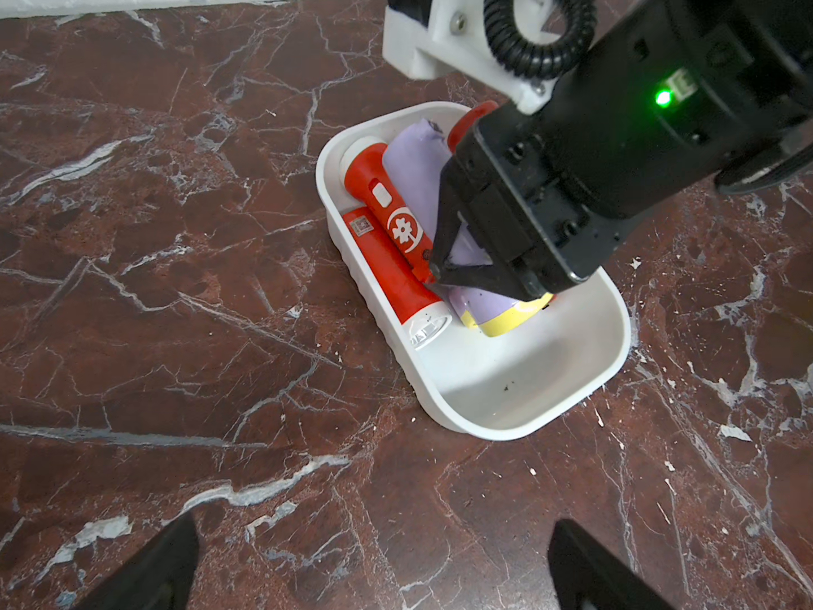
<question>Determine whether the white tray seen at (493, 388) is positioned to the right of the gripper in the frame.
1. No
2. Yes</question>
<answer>2</answer>
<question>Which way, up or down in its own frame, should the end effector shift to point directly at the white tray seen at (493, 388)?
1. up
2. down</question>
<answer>2</answer>
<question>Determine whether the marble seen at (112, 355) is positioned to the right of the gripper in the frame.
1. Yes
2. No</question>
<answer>2</answer>
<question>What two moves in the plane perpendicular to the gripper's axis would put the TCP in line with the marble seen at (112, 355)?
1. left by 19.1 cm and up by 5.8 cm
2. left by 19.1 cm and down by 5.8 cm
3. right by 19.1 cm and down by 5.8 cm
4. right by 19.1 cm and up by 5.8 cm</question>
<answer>2</answer>
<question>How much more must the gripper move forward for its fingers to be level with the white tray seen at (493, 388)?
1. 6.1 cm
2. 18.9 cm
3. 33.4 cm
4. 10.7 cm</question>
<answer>2</answer>
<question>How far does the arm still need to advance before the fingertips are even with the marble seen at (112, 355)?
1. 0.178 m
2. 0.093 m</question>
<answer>1</answer>
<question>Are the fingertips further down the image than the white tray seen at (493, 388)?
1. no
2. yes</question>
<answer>2</answer>
